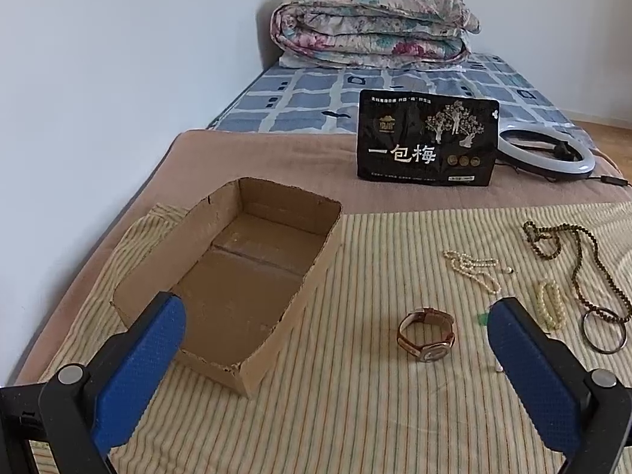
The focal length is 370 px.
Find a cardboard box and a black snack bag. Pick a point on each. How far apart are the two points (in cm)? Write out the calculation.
Cardboard box: at (249, 254), depth ≈ 46.2 cm
Black snack bag: at (413, 138), depth ≈ 59.1 cm
Difference in the image plane ≈ 29.1 cm
Depth difference = 59.1 - 46.2 = 12.9 cm
Distance = √(difference in the image plane² + depth difference²) = √(29.1² + 12.9²) = 31.8 cm
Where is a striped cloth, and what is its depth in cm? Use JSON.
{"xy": [389, 452], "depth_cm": 26.3}
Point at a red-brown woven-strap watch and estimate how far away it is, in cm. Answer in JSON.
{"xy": [429, 352], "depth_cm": 33.6}
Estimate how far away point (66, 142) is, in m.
0.42
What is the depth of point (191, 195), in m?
0.59
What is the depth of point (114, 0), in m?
0.47
